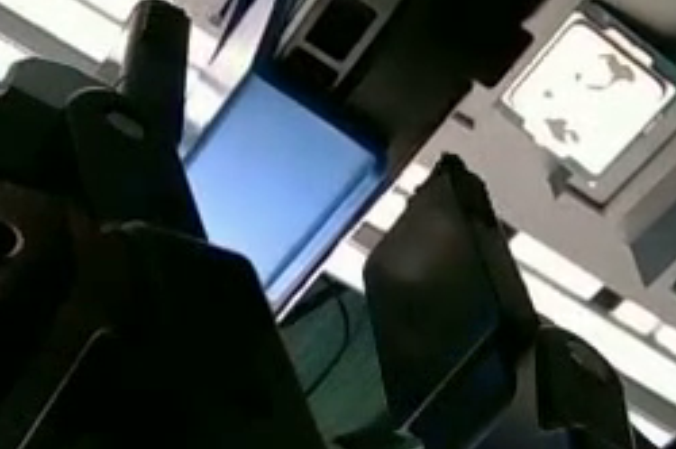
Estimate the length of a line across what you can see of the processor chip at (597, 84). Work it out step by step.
True size ≈ 3.4 cm
Opposite edges: (538, 144), (636, 46)
Size in pixels = sqrt((636 - 538)^2 + (144 - 46)^2) = 139 px
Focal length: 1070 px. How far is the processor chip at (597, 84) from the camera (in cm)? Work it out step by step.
Distance from the camera = focal length * true size / size in pixels = 1070 * 3.4 / 139 = 26.2 cm
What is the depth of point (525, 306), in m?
0.130
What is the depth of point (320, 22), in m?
0.129
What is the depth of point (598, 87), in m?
0.272
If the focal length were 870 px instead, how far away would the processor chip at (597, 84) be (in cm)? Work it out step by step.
Distance from the camera = focal length * true size / size in pixels = 870 * 3.4 / 139 = 21.3 cm
